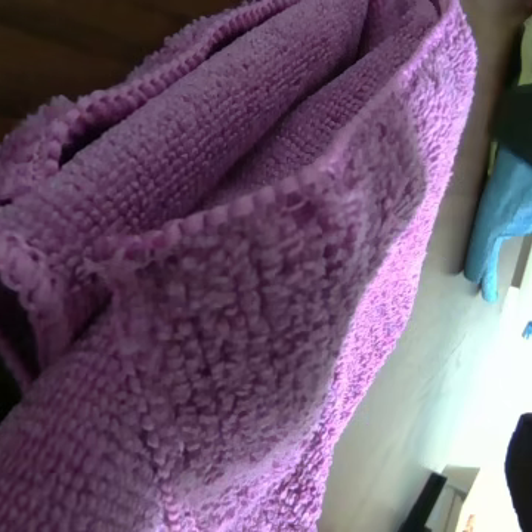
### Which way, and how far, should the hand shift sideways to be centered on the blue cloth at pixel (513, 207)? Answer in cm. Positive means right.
20.0

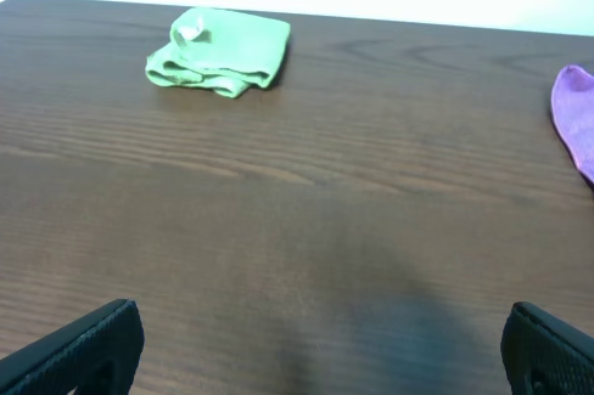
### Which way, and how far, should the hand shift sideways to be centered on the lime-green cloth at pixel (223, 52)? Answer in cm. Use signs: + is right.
-10.4

